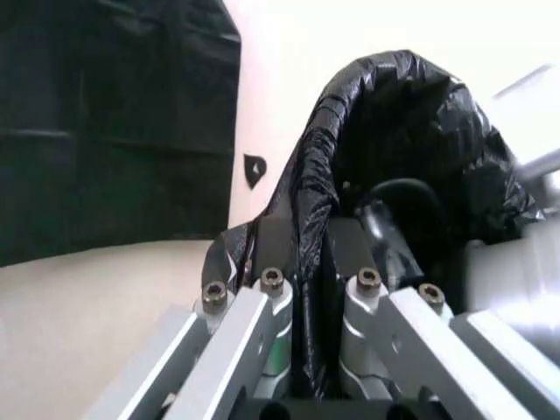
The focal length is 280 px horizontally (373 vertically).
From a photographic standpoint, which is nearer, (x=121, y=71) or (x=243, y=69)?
(x=121, y=71)

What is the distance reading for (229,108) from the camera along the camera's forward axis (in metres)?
0.421

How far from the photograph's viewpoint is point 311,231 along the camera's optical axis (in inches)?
4.36

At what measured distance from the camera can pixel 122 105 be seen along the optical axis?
348 millimetres

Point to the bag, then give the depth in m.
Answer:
[402, 132], 0.169 m

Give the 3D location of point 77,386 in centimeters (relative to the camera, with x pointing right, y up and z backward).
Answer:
(-31.7, -20.4, -44.3)

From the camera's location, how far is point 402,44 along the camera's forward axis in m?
0.600

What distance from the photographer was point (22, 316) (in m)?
0.376

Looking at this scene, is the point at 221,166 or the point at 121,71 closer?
the point at 121,71

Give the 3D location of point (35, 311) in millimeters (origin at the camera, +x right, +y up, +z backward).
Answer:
(-331, -99, -382)

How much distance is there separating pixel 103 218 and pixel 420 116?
0.381 meters

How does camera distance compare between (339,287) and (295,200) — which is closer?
(339,287)

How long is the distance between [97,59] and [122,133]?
6.7cm

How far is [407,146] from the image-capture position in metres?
0.173

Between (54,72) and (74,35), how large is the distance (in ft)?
0.120

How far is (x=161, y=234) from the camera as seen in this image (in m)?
0.422

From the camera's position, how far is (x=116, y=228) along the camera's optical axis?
0.387 metres

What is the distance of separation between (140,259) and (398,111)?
407 millimetres
